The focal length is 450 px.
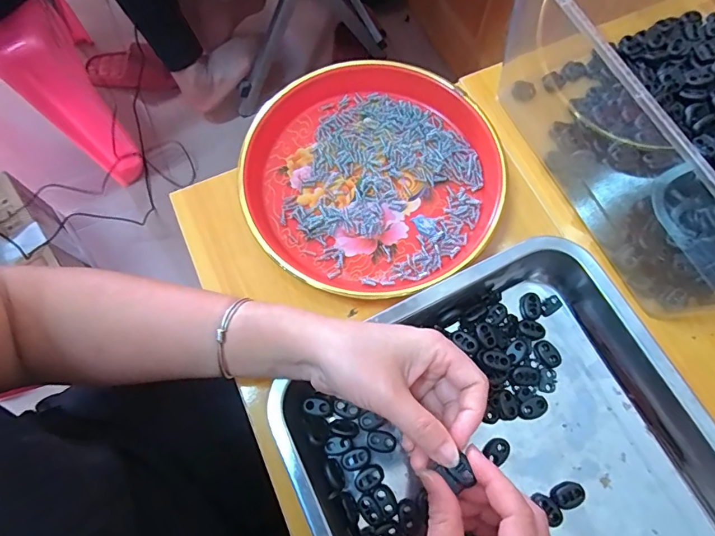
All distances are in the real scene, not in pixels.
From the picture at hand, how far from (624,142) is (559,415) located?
0.243 meters

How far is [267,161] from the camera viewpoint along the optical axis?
0.406 meters

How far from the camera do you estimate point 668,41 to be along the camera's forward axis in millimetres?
465

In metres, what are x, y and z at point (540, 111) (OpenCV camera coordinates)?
(0.180, -0.155, 0.441)

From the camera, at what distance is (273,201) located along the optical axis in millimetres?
400

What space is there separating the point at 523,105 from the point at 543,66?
5.0 cm

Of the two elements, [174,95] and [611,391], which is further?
[174,95]

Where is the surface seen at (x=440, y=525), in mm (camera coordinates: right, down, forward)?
(46, 142, 247)

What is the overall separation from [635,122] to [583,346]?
21.5cm

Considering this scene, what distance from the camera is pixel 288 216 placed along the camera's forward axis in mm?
390

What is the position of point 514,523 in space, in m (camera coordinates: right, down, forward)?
(0.081, 0.132, 0.231)

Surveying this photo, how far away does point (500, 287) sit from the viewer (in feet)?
1.206

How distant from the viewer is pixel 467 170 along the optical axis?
407 millimetres

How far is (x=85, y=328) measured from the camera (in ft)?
0.904

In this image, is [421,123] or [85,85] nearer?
[421,123]

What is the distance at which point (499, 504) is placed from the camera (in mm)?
240

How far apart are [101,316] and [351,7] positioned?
47.88 inches

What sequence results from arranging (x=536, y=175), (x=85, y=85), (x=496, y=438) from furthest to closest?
(x=85, y=85) → (x=536, y=175) → (x=496, y=438)

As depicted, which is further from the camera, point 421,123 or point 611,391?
point 421,123

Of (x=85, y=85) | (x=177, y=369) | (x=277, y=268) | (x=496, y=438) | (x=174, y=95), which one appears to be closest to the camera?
(x=177, y=369)

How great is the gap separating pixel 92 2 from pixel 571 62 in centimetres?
124.3

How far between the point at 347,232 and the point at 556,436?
22.8cm

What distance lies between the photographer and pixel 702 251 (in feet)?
1.199
